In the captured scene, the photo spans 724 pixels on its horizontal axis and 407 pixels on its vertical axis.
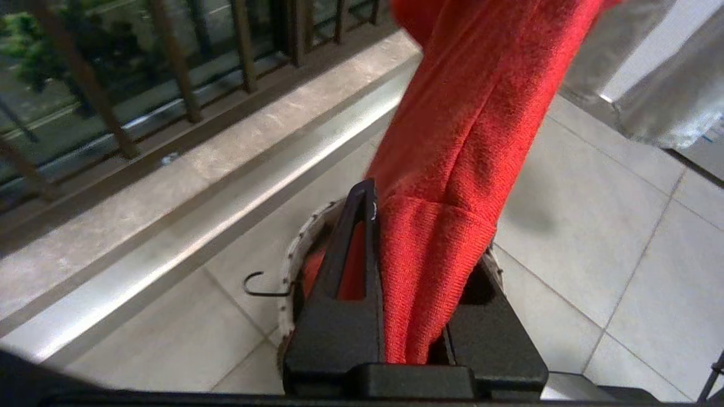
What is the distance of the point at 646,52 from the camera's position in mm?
673

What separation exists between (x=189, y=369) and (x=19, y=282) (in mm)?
352

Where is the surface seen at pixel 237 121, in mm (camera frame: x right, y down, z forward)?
(-254, -180, 745)

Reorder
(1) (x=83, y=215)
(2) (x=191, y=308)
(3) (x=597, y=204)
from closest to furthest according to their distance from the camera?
(1) (x=83, y=215)
(2) (x=191, y=308)
(3) (x=597, y=204)

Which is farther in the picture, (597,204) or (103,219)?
(597,204)

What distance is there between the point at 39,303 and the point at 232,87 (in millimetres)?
488

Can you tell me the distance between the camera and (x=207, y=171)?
693mm

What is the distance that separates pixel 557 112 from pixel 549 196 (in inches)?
15.03

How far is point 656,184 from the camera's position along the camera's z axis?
119.0 cm

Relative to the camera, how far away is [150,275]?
30.29 inches

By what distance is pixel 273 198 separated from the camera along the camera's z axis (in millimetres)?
934

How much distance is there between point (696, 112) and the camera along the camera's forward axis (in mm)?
597

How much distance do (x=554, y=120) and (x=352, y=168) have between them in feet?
2.465

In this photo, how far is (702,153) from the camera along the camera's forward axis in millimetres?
1199

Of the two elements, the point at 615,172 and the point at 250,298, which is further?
the point at 615,172

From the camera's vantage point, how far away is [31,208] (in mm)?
559

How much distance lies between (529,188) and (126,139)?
40.57 inches

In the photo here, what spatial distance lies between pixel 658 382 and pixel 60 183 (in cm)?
131.4

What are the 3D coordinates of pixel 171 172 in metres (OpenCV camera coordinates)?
(-0.354, -0.070, 0.679)

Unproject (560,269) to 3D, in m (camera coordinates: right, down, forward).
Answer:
(0.542, 0.163, 0.998)

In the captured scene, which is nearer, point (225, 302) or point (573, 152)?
point (225, 302)

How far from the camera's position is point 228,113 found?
0.708 meters

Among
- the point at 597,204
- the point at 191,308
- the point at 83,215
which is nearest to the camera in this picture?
the point at 83,215
